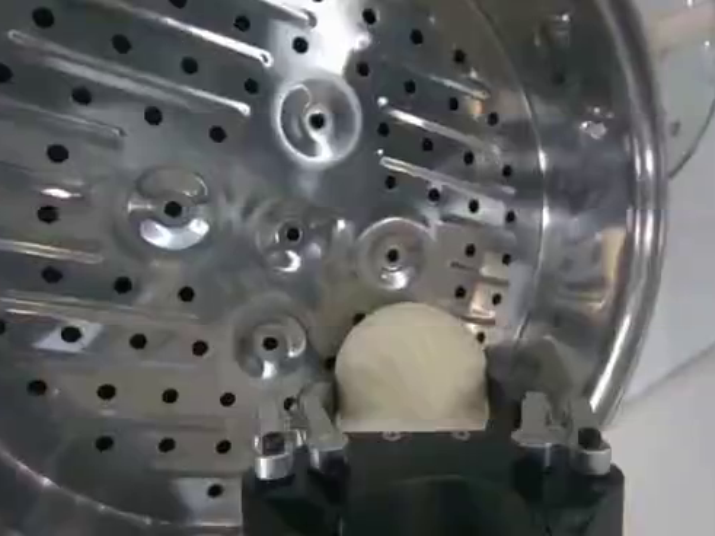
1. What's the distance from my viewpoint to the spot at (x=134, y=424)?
Roughly 21.0 centimetres from the viewpoint.
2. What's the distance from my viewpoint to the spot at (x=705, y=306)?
Roughly 53.3 centimetres from the viewpoint.
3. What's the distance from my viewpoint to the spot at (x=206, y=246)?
Roughly 20.7 centimetres from the viewpoint.
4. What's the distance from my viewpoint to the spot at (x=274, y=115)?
Roughly 20.8 centimetres from the viewpoint.
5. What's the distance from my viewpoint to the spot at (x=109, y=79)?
Roughly 18.7 centimetres from the viewpoint.
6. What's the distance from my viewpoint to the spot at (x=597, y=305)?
Roughly 21.1 centimetres from the viewpoint.
